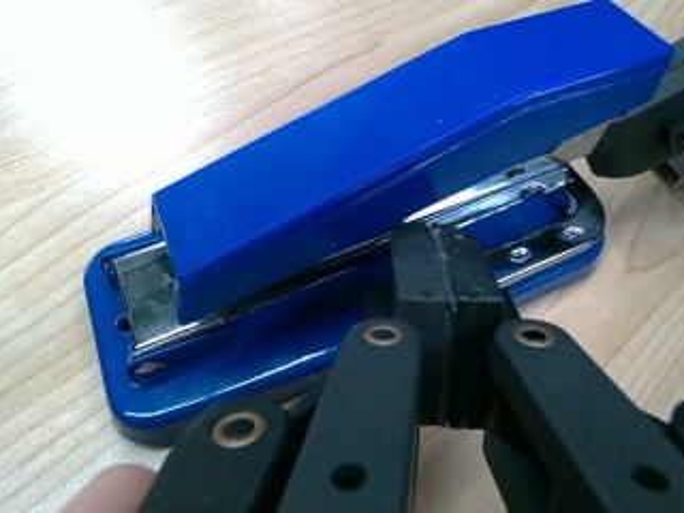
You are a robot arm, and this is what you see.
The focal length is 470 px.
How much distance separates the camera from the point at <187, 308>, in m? I'd say 0.086 meters.
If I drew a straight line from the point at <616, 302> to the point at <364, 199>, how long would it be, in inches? The distance is about 3.5 inches.
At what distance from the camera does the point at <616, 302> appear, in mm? Around 125 millimeters.
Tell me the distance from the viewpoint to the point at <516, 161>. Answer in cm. 8.7 centimeters or so.
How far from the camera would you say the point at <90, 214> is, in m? Depth: 0.134 meters.
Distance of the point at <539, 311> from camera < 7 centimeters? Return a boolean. false
